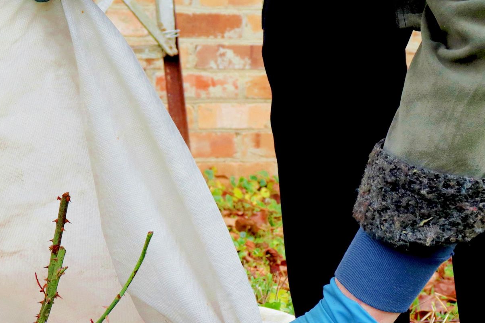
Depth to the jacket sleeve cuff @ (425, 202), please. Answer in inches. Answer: 49.9 in
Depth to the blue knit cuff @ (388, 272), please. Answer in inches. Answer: 51.9 in
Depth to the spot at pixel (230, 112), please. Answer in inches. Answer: 116.4 in
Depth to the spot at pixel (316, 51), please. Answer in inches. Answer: 62.0 in
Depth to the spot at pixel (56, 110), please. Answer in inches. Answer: 57.1 in
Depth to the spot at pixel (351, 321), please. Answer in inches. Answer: 53.1 in
